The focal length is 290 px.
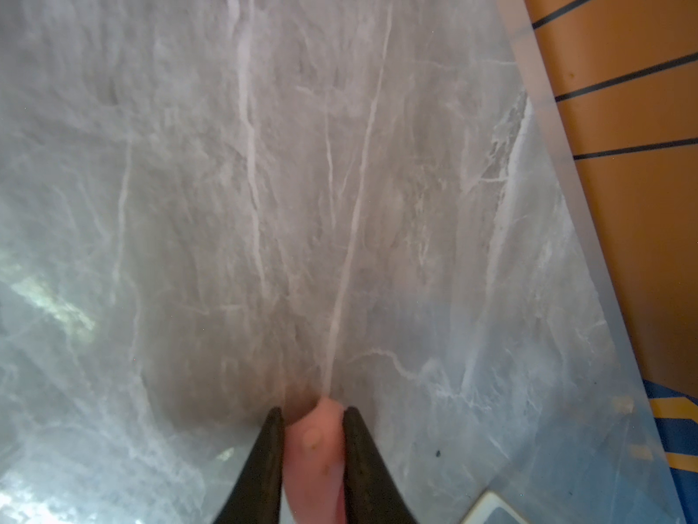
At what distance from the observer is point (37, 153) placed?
5.9cm

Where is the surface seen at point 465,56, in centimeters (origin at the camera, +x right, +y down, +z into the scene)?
(4.2, -7.2, 11.4)

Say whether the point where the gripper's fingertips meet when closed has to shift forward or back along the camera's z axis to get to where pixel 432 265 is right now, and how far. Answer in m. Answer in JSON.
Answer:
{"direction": "forward", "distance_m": 0.027}

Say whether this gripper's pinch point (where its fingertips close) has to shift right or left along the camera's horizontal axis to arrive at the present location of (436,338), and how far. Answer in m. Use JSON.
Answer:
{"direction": "right", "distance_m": 0.047}

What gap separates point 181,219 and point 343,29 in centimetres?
7.3

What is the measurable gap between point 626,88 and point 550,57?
35mm

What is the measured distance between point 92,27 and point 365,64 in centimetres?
7.3

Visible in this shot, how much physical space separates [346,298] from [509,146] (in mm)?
94

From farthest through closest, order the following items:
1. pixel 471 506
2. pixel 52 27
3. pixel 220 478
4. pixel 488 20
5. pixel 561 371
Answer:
pixel 561 371, pixel 471 506, pixel 488 20, pixel 220 478, pixel 52 27

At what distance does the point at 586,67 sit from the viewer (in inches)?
6.12

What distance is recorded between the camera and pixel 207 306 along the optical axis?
0.081 meters

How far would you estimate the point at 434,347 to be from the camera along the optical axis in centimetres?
12.7

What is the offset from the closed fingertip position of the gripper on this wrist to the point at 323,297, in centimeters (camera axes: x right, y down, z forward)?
(0.3, -3.8, 0.5)

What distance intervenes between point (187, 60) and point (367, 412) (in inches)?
4.81

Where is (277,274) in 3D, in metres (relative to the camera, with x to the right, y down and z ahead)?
(-0.023, 0.004, 0.090)

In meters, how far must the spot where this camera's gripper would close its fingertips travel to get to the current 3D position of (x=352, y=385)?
0.022

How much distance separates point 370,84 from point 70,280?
0.331 ft

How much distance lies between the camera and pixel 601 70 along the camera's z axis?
0.501ft

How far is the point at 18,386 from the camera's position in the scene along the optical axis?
0.205ft

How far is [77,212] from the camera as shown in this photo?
64mm

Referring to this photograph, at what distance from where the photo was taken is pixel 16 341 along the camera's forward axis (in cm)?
6.1

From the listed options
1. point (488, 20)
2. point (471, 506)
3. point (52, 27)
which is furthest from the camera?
point (471, 506)

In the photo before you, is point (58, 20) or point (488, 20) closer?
point (58, 20)

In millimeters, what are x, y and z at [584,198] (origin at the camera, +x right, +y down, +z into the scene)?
(140, -36, 195)

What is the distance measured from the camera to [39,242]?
6.1 centimetres

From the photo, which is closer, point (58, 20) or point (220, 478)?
point (58, 20)

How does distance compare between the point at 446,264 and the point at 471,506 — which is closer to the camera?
the point at 446,264
